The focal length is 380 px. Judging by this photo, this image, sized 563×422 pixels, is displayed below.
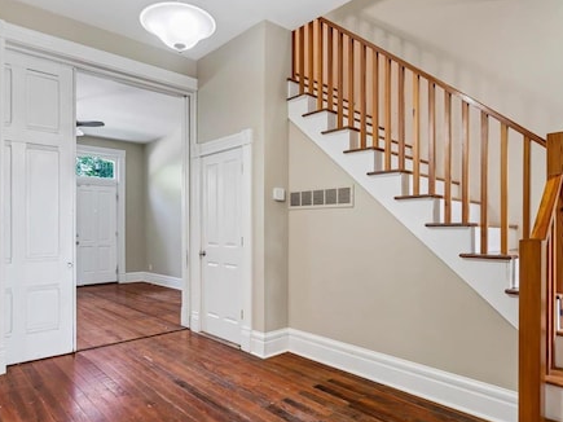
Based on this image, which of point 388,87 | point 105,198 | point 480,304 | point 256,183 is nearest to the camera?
point 480,304

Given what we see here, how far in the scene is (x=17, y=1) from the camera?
11.5 ft

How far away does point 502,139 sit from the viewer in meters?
2.41

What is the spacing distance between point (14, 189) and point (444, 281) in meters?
3.75

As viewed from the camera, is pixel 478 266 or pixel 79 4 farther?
pixel 79 4

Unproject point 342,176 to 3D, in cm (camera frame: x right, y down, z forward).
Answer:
(55, -31, 345)

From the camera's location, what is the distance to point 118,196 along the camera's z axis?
28.2 feet

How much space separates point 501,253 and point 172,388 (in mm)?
2710

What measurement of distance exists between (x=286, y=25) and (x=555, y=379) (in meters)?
3.68

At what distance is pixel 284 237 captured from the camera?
3.92 meters

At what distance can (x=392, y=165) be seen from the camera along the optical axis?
344cm

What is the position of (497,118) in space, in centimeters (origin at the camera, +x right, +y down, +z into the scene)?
(141, -60, 247)

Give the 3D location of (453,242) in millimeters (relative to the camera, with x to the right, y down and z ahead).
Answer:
(1220, 227, 2666)

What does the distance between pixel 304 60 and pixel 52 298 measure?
11.4ft

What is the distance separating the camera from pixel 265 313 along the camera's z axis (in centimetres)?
371

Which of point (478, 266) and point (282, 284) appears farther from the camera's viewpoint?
point (282, 284)

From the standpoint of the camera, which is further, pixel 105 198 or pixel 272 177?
pixel 105 198

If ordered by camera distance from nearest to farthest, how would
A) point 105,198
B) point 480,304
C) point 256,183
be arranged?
point 480,304 < point 256,183 < point 105,198

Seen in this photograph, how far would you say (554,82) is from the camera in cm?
321

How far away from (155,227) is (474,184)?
22.0 feet

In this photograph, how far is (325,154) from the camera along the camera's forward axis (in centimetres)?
360

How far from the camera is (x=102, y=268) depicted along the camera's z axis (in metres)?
8.26

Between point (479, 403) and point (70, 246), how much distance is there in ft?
12.5
